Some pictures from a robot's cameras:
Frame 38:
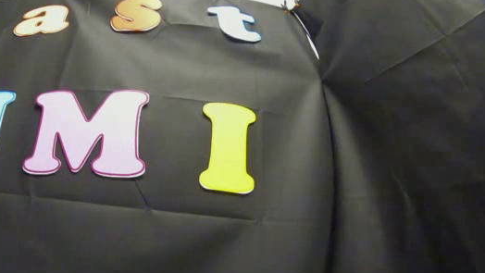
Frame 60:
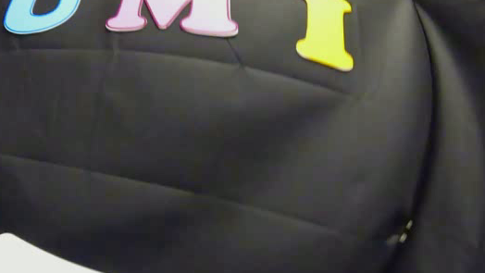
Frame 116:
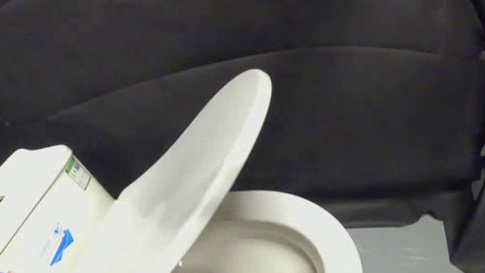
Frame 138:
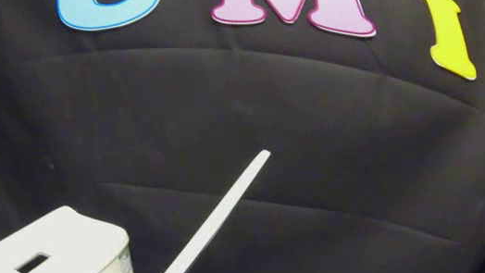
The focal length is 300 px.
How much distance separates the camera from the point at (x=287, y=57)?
I'd say 661mm.
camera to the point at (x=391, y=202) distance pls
Around 675mm.
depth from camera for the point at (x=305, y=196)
702mm, roughly.
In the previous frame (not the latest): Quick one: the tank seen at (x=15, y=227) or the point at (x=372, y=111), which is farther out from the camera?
The point at (x=372, y=111) lies farther out.
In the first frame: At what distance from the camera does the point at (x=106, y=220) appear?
699mm from the camera.
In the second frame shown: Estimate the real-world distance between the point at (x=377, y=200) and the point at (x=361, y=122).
Estimated: 229mm.
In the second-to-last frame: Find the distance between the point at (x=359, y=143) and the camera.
Around 738mm.
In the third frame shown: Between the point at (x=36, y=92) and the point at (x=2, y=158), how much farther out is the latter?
152mm behind.
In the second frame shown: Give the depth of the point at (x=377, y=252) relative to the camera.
It's about 740mm away.
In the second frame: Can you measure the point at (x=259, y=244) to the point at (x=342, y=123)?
I get 411mm.
